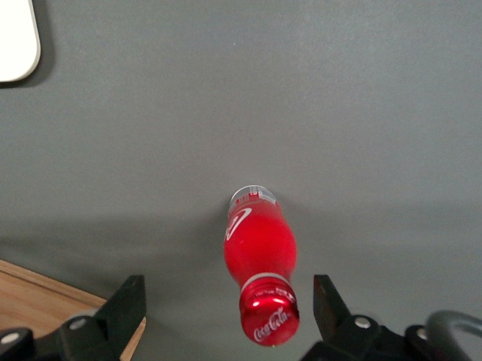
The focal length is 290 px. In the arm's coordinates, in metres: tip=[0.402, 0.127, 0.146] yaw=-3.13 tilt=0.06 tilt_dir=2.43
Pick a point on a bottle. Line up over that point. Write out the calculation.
Bottle: at (261, 256)
Going straight down, the gripper lands at: (227, 256)
Error right in the image ≈ 0.021 m
Error up in the image ≈ 0.007 m
Image right, in the arm's axes = (cos(yaw), sin(yaw)) = (cos(-3.13), sin(-3.13)) = (-1.000, -0.012)
Image up, in the arm's axes = (-sin(yaw), cos(yaw)) = (0.012, -1.000)
Move = error right * image right + error up * image up = 0.021 * (-1.000, -0.012) + 0.007 * (0.012, -1.000) = (-0.021, -0.007) m
Target = tip + move = (0.402, 0.127) + (-0.021, -0.007) = (0.381, 0.120) m
Distance to move = sqrt((-0.021)^2 + (-0.007)^2) = 0.022 m
Lined up to begin with (within 0.02 m)? 0.022 >= 0.02, so no
